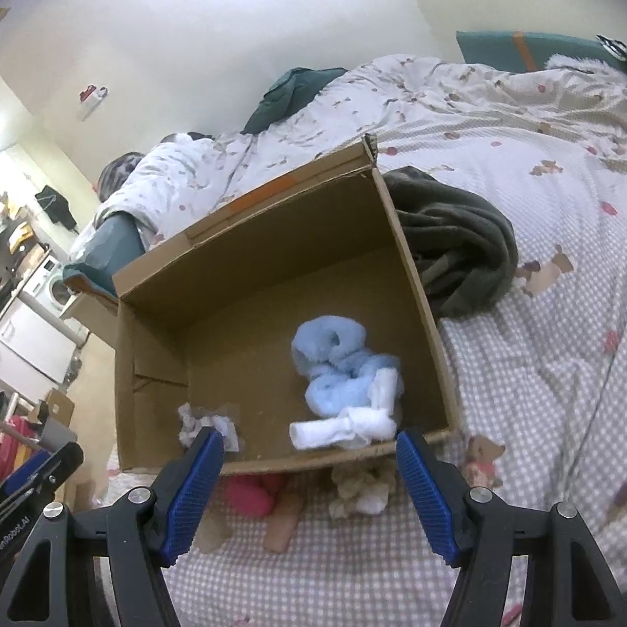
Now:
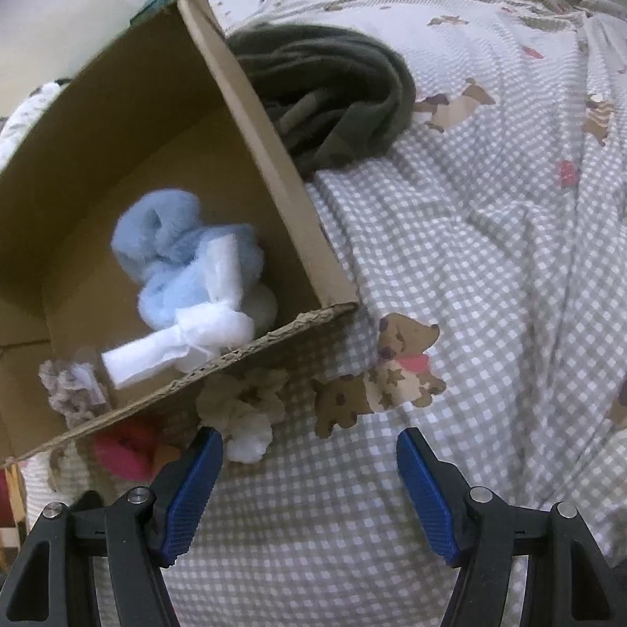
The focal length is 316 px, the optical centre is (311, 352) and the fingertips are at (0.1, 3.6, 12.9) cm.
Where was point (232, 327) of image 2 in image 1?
[387, 429]
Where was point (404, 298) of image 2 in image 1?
[486, 425]
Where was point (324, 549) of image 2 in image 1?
[404, 578]
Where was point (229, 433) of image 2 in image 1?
[359, 492]
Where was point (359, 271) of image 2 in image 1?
[461, 403]
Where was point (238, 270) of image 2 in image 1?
[394, 392]
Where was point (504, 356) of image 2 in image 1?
[542, 468]
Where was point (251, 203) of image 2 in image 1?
[395, 338]
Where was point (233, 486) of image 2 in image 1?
[344, 532]
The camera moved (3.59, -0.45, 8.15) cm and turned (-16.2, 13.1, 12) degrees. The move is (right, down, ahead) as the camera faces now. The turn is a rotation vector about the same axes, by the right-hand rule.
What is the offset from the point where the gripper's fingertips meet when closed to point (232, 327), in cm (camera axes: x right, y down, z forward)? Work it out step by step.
Match in image 1: (387, 429)
Lens distortion: small
Without the rotation = (387, 429) rotated by (16.2, -13.1, -12) degrees = (317, 328)
Disparity in x = 317 - 232 = 85 px
Pixels from centre = 317 - 311 = 6 px
Depth = (focal length * move right - pixels from centre * move ahead) / disparity = (316 * 3.59 - 6 * 8.15) / 85 = (1134.44 - 48.9) / 85 = 1085.54 / 85 = 12.8 cm
Right of the camera = (x - centre x) * depth / focal length = (232 - 311) * 12.8 / 316 = -3.2 cm
Down from the camera = (y - centre y) * depth / focal length = (327 - 352) * 12.8 / 316 = -1.0 cm
Offset = (right, down, depth) - fingertips = (-3.2, -1.0, 12.8) - (0.1, 3.6, 12.9) = (-3.3, -4.6, -0.1) cm
Between the fingers? no
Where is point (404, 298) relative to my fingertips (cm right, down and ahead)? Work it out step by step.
Match in image 1: (486, 425)
Lens distortion: too large to triangulate
Depth: about 15.2 cm
Right of the camera: about 4.6 cm
Down from the camera: about -2.7 cm
Offset = (right, down, depth) - fingertips = (4.6, -2.7, 15.2) - (0.1, 3.6, 12.9) = (4.5, -6.3, 2.3) cm
Between the fingers? no
